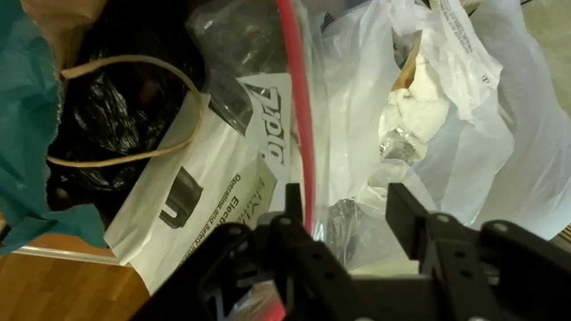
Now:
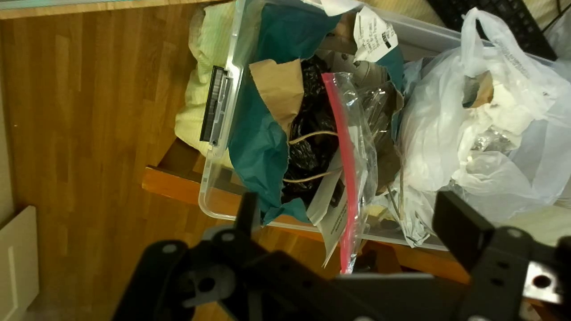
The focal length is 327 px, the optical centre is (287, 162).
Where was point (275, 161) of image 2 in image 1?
[38, 119]
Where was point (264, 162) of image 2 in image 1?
[19, 124]
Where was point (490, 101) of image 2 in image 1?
[407, 87]
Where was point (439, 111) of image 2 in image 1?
[354, 71]
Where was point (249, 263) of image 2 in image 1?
on the gripper
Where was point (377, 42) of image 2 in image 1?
out of view
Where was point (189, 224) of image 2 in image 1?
out of view
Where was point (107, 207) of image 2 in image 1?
out of view
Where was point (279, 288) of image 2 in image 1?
on the gripper
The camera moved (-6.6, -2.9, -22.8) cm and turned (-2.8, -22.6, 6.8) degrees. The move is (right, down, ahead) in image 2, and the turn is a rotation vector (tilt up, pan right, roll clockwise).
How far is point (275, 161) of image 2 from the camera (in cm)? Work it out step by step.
Same point in image 1: (38, 119)
Lens distortion: small
Without the rotation = (38, 119) rotated by (2.8, 22.6, -6.8) degrees = (197, 130)
Shift in x = 197 − 275 = -78 px
Pixels from centre = 197 − 287 = -90 px
Depth = (focal length × move right − pixels from centre × move ahead) / shift = (327 × (-6.6) − (-90) × (-22.8)) / (-78) = (-2158.2 − 2052) / (-78) = -4210.2 / (-78) = 54.0 cm
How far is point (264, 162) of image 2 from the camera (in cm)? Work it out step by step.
Same point in image 1: (19, 124)
Lens distortion: small
Without the rotation = (19, 124) rotated by (2.8, 22.6, -6.8) degrees = (185, 136)
Shift in x = 185 − 264 = -79 px
Pixels from centre = 185 − 287 = -102 px
Depth = (focal length × move right − pixels from centre × move ahead) / shift = (327 × (-6.6) − (-102) × (-22.8)) / (-79) = (-2158.2 − 2325.6) / (-79) = -4483.8 / (-79) = 56.8 cm
